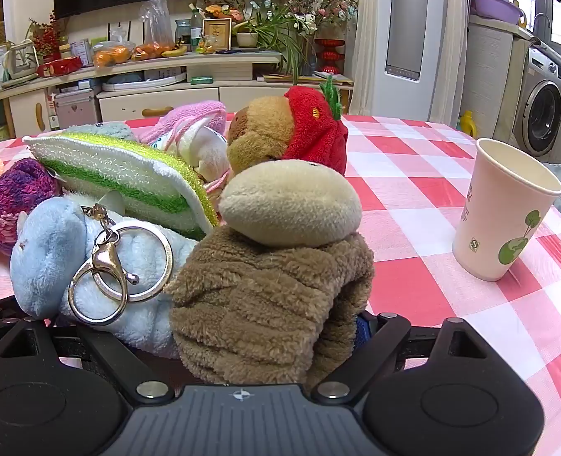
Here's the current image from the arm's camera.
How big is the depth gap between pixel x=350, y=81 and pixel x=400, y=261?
The gap is 1101 mm.
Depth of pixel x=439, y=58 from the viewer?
I'd estimate 1116 mm.
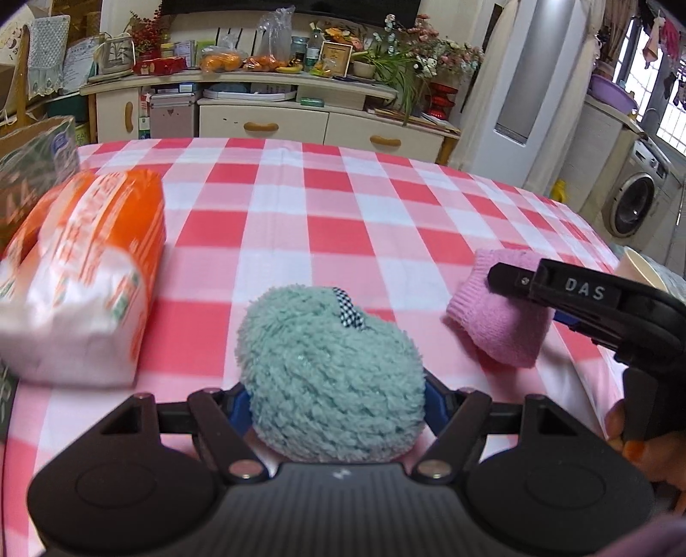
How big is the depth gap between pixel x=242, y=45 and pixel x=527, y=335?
The gap is 886 mm.
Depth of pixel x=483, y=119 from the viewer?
I'd estimate 1131 mm.
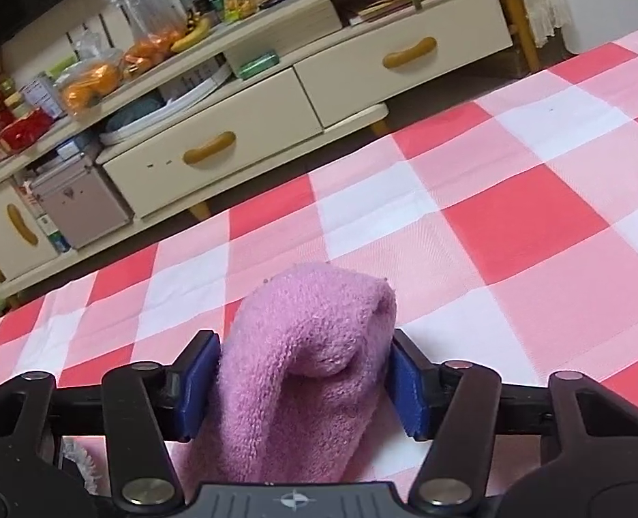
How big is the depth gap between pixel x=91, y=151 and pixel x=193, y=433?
The gap is 1045 mm.
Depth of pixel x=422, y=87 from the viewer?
I'd estimate 1226 mm.
